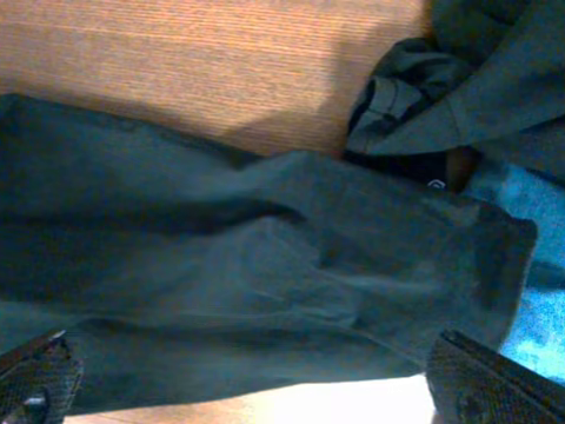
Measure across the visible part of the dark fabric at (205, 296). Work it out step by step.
Physical span ~ 22.7 cm
Edges: (205, 399), (207, 141)
Span in the image = sqrt((207 - 205)**2 + (399 - 141)**2) = 258 px
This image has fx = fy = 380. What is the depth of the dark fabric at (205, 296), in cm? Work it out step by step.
Depth = focal length * physical span / span in the image = 380 * 22.7 / 258 = 33.4 cm
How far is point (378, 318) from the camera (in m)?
0.29
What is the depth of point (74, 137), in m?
0.31
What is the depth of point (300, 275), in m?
0.30
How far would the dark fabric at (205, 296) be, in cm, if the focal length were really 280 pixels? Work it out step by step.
Depth = focal length * physical span / span in the image = 280 * 22.7 / 258 = 24.6 cm
